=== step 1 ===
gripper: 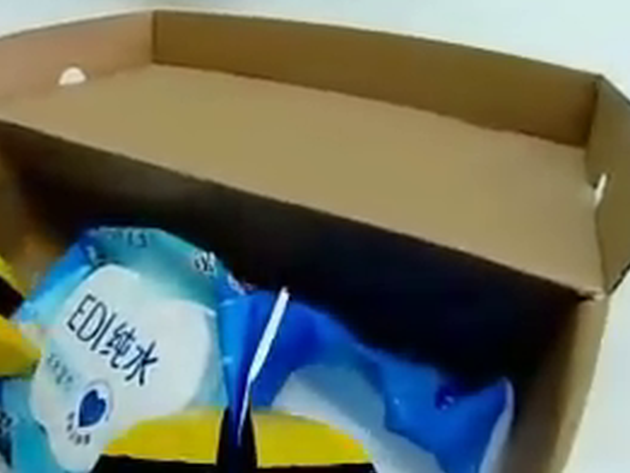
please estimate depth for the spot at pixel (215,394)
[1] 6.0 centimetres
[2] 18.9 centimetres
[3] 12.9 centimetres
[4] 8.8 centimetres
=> [3] 12.9 centimetres
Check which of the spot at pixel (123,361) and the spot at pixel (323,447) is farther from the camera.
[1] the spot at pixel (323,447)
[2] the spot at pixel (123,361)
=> [2] the spot at pixel (123,361)
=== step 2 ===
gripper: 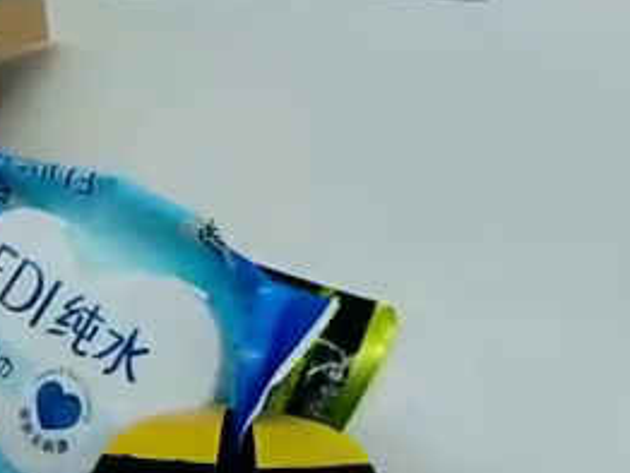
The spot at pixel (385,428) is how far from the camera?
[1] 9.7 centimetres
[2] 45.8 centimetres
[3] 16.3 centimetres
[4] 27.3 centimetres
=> [3] 16.3 centimetres
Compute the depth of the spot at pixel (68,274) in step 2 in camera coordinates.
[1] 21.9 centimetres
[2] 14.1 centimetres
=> [2] 14.1 centimetres
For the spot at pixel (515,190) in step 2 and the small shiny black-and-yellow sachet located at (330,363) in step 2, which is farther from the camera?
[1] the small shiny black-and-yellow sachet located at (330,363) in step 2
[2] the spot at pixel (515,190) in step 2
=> [2] the spot at pixel (515,190) in step 2
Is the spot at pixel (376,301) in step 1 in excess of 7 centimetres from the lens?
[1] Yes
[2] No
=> [1] Yes
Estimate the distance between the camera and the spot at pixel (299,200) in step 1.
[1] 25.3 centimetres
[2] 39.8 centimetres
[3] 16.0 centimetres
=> [3] 16.0 centimetres
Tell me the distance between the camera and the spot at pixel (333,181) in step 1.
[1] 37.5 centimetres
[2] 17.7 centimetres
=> [2] 17.7 centimetres
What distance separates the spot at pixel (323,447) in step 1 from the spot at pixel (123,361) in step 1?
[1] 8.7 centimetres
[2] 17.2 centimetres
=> [1] 8.7 centimetres
